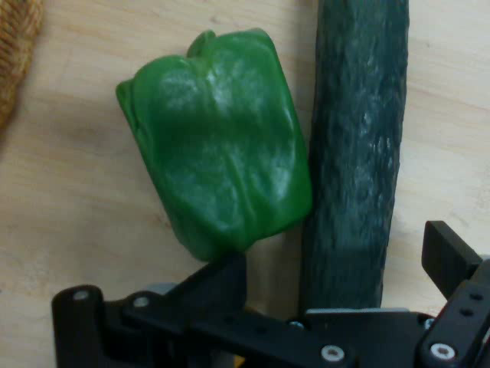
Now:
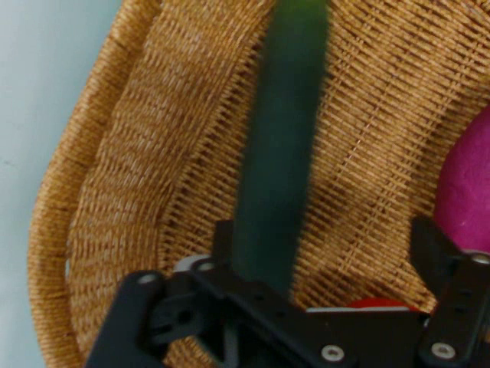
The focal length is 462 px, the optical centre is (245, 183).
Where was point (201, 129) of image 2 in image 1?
out of view
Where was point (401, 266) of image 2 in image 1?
out of view
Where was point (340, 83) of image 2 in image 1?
out of view
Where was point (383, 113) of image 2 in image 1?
out of view
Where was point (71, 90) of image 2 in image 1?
out of view
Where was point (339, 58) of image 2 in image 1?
out of view
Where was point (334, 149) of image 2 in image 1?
out of view
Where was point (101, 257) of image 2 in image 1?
out of view
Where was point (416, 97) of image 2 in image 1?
out of view
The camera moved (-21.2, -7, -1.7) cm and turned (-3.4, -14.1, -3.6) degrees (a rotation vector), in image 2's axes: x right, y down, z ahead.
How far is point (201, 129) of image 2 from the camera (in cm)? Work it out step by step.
In image 1: out of view, so can't triangulate
Depth ≈ 29.5 cm
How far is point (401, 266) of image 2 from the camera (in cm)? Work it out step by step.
In image 1: out of view, so can't triangulate
Depth ≈ 27.0 cm
